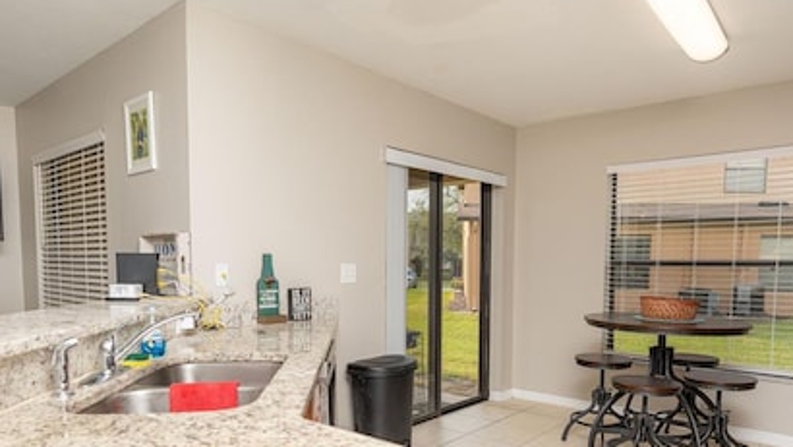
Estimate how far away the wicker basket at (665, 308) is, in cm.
329.5
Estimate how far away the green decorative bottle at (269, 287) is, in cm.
288.4
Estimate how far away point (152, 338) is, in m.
1.92
